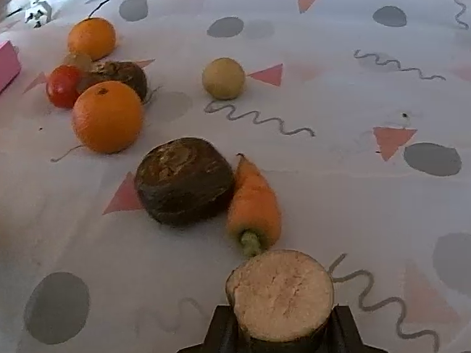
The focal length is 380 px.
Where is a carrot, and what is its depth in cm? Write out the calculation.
Location: (254, 199)
Edges: (230, 202), (281, 211)
Apparent size = √((281 − 230)² + (211 − 202)²) = 52 px
Physical size ≈ 1.9 cm
Distance from the camera = focal length × physical size ÷ apparent size = 380 × 1.9 ÷ 52 = 13.9 cm
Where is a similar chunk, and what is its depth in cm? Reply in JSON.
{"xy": [279, 294], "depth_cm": 11.0}
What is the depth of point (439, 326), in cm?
12.3
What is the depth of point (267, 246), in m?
0.14
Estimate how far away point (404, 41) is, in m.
0.26
